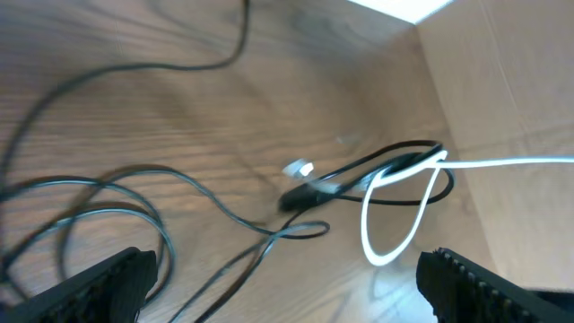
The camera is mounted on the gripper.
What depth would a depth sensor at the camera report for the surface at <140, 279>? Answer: 84 mm.
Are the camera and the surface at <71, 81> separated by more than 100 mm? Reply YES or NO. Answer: YES.
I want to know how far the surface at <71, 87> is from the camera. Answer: 265 mm.
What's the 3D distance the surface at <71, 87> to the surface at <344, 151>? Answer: 385 mm.
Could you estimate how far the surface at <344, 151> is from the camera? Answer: 506 mm.
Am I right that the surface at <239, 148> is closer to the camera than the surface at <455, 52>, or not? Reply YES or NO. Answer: YES.
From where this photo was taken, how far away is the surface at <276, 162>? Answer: 400 mm.
